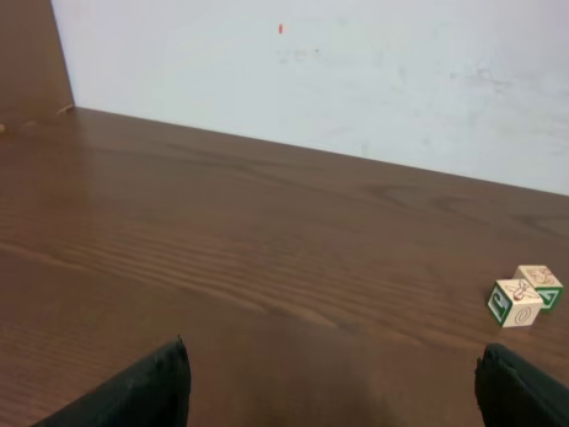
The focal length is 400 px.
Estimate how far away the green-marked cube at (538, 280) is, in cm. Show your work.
Actual size ≈ 4.2 cm
Edges: (525, 265), (557, 302)
Size in pixels = √((557 - 525)² + (302 - 265)²) = 49 px
Distance from the camera = focal length · actual size / size in pixels = 400 · 4.2 / 49 = 34.3 cm
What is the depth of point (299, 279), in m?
0.367
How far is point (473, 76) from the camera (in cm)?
52.7
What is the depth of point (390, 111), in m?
0.571
